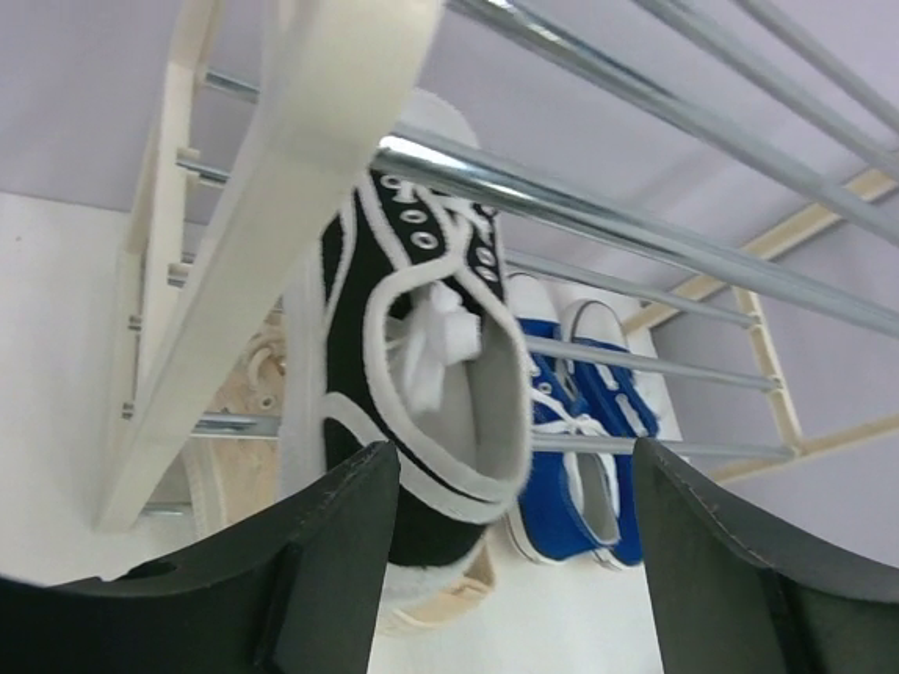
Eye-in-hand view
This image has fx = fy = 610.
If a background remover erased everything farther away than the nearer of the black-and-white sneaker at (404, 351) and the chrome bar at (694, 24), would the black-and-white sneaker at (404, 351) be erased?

No

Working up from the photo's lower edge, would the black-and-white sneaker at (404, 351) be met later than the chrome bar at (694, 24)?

No

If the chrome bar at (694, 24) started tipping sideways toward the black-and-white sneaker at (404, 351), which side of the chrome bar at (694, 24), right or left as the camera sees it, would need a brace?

Left

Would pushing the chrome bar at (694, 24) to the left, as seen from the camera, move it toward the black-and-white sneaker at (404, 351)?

Yes

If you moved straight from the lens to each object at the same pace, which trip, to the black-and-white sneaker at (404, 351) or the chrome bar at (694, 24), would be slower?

The chrome bar

